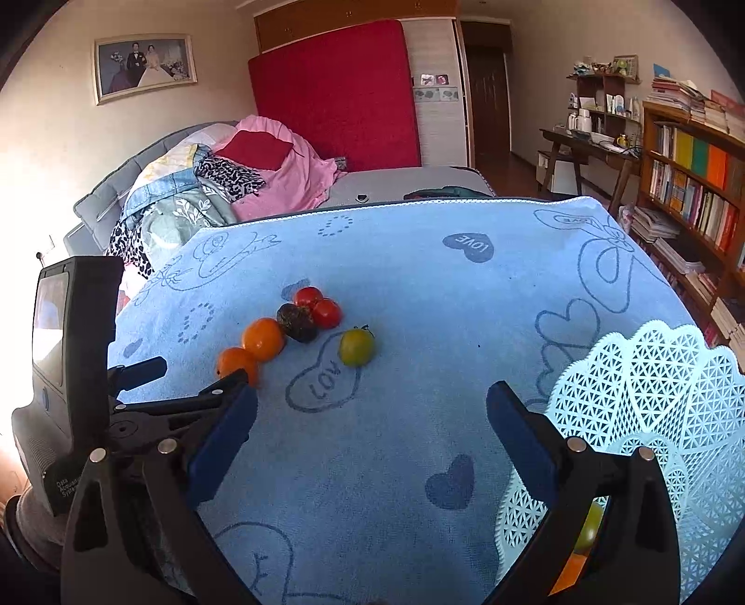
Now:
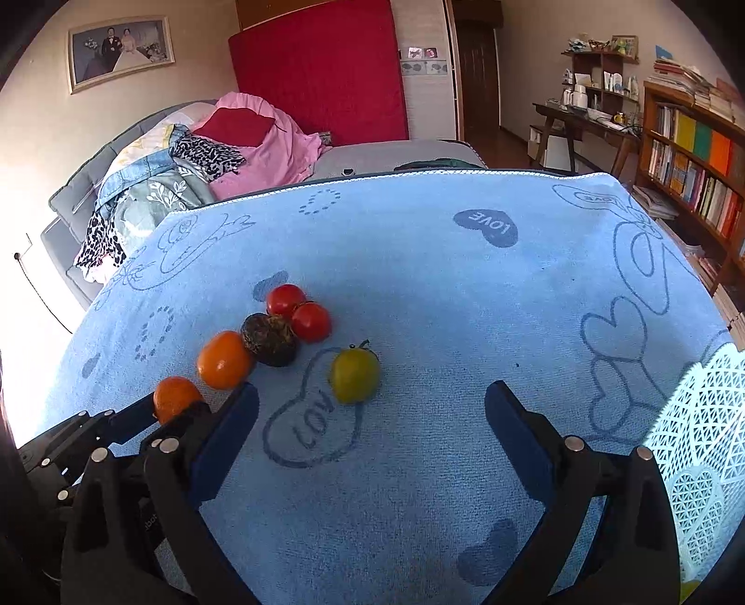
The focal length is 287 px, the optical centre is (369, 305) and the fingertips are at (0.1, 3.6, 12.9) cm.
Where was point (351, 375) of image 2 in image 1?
[354, 346]
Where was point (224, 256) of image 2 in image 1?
[257, 266]
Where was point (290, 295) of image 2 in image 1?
[312, 294]
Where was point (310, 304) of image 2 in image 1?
[327, 300]
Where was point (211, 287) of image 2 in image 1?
[246, 289]
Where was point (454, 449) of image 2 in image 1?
[428, 401]
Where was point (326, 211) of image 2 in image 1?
[341, 233]
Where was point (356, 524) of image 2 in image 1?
[350, 453]
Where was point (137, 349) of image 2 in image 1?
[180, 335]
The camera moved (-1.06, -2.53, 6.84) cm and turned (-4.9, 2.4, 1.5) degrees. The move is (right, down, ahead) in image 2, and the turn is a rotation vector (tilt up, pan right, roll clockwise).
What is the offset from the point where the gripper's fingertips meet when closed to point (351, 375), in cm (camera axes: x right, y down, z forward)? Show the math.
Match in image 1: (354, 346)
Lens distortion: small
With the camera's turn undone = (354, 346) rotated by (4.9, -2.4, -1.5) degrees = (343, 322)
Shift in y = 322 - 375 = -53 px
Pixels from centre = 322 - 305 = 17 px
Depth = (focal length * move down - pixels from centre * move ahead) / shift = (287 * (-2.53) - 17 * 6.84) / (-53) = (-726.11 - 116.28) / (-53) = -842.39 / (-53) = 15.9 cm
Right of the camera = (x - centre x) * depth / focal length = (351 - 369) * 15.9 / 287 = -1.0 cm
Down from the camera = (y - centre y) * depth / focal length = (375 - 305) * 15.9 / 287 = 3.9 cm
From the fingertips = (right, down, depth) - fingertips = (-1.0, 3.9, 15.9) - (0.1, 3.6, 12.9) = (-1.1, 0.3, 3.0) cm
Between the fingers? no
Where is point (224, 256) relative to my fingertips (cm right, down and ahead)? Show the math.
Match in image 1: (257, 266)
Lens distortion: too large to triangulate
Depth by eye: about 28.2 cm
Right of the camera: about -15.8 cm
Down from the camera: about -5.3 cm
From the fingertips = (right, down, depth) - fingertips = (-15.8, -5.3, 28.2) - (0.1, 3.6, 12.9) = (-15.9, -8.9, 15.3) cm
Between the fingers? no
